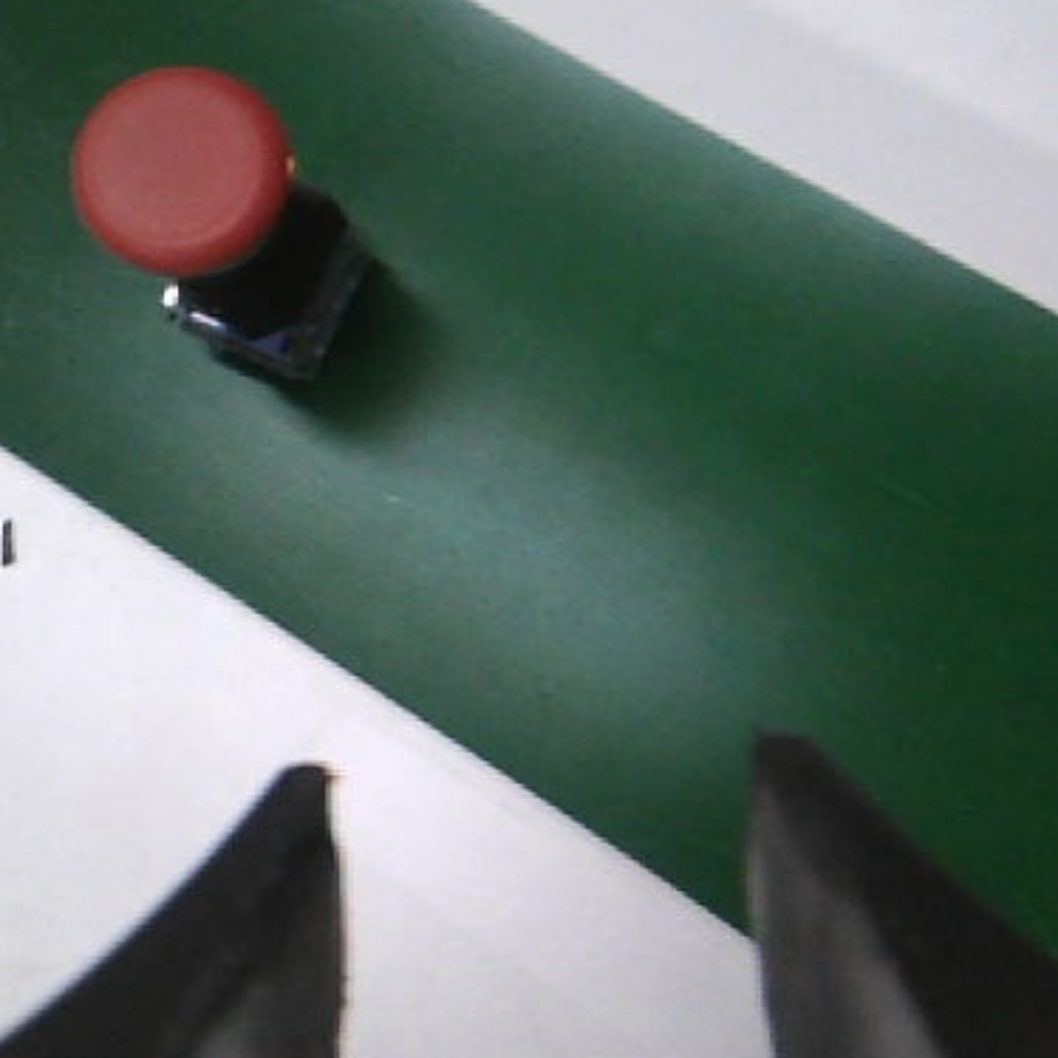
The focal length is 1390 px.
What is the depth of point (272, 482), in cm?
30.4
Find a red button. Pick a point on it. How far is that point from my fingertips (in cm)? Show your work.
Where the fingertips would meet: at (567, 861), depth ≈ 11.7 cm
Red button: at (185, 165), depth ≈ 23.1 cm
Ahead = object depth - fingertip depth = 23.1 - 11.7 = 11.4 cm
Right of the fingertips ≈ -6.0 cm
Down from the fingertips ≈ -8.4 cm
Straight-line distance = √(ahead² + right² + down²) = √(11.4² + (-6.0)² + (-8.4)²) = 15.4 cm
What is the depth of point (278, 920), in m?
0.090
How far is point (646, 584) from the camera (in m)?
0.294
